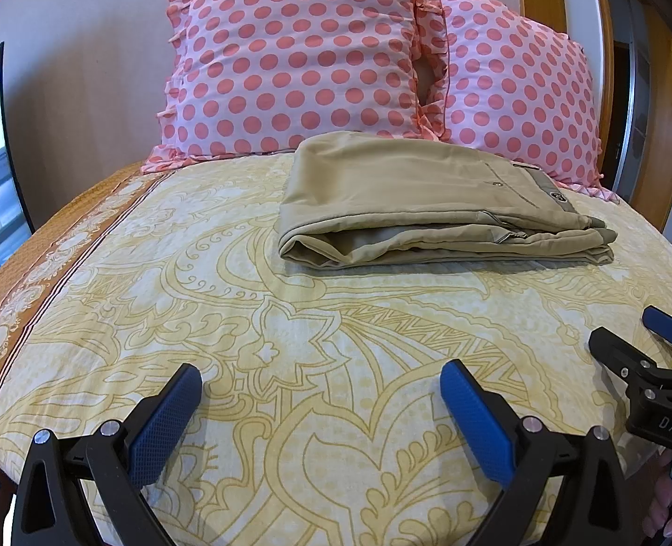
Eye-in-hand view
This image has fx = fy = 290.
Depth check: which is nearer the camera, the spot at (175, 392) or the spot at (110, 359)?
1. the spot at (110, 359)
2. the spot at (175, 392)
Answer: 2
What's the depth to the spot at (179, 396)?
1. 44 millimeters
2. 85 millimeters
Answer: 2
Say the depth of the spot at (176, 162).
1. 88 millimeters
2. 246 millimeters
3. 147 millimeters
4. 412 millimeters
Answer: 4
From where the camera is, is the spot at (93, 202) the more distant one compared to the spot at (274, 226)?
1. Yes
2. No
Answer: 1
